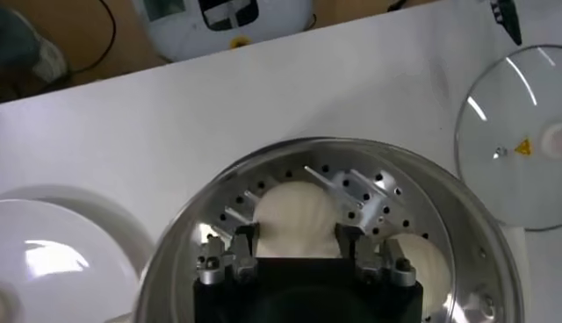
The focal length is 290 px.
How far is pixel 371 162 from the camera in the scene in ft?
0.905

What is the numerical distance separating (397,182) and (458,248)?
0.292ft

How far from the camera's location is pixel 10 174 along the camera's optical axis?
39.0cm

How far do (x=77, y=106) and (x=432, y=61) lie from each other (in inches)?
20.48

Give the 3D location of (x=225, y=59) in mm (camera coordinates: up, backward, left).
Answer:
(148, -409, 84)

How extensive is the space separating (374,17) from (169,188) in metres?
0.393

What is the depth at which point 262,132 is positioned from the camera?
0.419 metres

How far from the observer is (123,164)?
40.3cm

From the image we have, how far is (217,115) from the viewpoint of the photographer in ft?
1.352

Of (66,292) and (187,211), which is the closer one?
(187,211)

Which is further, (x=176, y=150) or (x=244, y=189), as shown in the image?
(x=176, y=150)

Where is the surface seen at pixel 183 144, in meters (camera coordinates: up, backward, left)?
(0.026, -0.410, 0.143)

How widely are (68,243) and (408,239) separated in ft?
1.428

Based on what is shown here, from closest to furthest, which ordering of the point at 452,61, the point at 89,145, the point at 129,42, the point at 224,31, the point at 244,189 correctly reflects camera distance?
1. the point at 244,189
2. the point at 89,145
3. the point at 452,61
4. the point at 224,31
5. the point at 129,42

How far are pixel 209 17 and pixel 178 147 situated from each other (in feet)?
2.072

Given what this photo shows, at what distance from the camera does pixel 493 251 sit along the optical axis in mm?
226

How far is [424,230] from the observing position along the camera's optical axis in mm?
286

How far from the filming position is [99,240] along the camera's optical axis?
38.6 centimetres

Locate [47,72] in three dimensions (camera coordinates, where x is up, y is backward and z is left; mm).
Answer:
(330, -1041, 864)

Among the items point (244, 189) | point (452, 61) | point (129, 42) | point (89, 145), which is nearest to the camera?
point (244, 189)

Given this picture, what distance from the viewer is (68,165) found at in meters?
0.396

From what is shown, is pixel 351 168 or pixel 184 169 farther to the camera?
pixel 184 169

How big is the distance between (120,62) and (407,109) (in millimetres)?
1085
